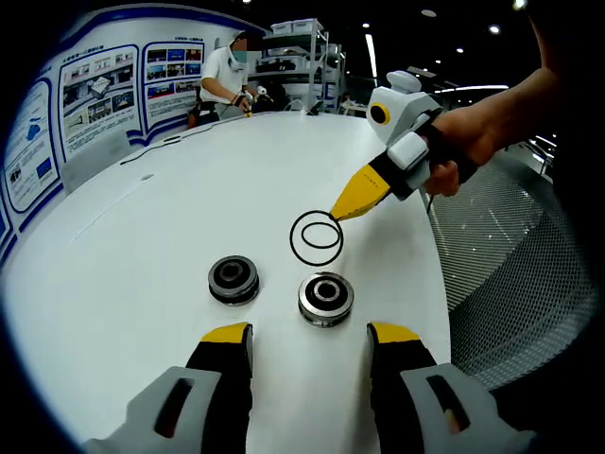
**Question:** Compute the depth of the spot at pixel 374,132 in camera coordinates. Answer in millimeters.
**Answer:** The depth is 830 millimeters.

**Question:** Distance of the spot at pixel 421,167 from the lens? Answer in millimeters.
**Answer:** Around 145 millimeters.

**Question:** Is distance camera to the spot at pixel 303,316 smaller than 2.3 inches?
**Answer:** nope

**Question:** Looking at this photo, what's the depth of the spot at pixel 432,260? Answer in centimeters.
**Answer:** It's about 20 centimeters away.

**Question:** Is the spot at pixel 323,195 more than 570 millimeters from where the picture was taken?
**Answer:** nope

